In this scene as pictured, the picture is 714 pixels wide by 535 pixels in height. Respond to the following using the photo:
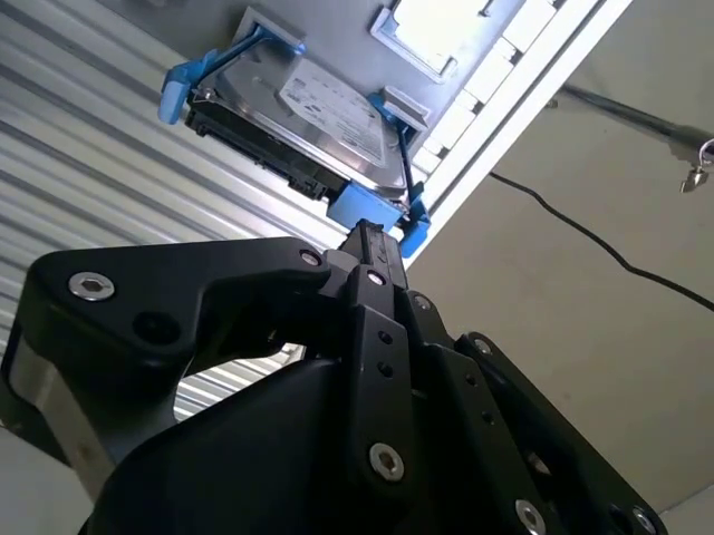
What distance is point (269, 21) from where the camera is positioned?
278 mm

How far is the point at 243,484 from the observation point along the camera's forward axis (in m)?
0.061

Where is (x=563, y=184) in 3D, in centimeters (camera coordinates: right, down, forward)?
(58.4, -22.6, 122.9)

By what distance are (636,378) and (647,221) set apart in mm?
731

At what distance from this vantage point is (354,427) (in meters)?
0.068

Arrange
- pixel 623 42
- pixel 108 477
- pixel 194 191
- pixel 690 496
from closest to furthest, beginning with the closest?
pixel 108 477, pixel 194 191, pixel 623 42, pixel 690 496

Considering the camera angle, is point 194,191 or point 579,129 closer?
point 194,191

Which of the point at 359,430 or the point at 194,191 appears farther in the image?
the point at 194,191

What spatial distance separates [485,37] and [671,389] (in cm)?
197.9

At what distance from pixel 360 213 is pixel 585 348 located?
167.4 centimetres

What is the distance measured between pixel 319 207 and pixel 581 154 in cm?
106.6

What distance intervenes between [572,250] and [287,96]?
1.360 metres

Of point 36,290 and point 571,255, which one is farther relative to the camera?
point 571,255

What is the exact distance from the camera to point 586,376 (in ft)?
5.526

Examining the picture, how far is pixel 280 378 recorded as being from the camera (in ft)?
0.269

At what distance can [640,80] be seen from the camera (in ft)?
3.443

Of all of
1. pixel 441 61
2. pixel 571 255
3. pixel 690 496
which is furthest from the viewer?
pixel 690 496

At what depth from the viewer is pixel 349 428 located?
0.068m

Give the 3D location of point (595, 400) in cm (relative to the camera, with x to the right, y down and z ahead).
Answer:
(96.8, 54.5, 176.5)

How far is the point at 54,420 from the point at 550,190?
133.0 centimetres

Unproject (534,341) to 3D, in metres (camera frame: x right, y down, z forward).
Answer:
(0.646, 0.274, 1.581)

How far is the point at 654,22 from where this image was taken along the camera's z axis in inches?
38.61

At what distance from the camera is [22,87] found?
31.4 centimetres
